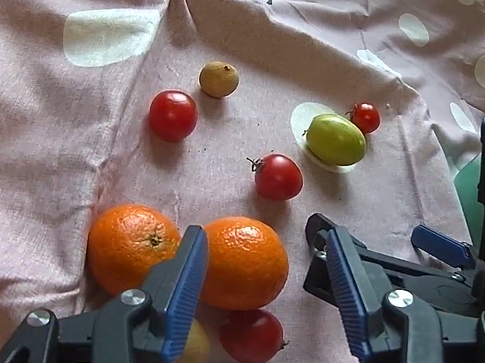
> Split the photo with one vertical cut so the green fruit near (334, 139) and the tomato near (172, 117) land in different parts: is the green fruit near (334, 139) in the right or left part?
Right.
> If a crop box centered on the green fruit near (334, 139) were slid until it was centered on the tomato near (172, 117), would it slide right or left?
Left.
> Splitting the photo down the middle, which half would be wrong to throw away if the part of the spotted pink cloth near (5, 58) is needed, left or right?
Left.
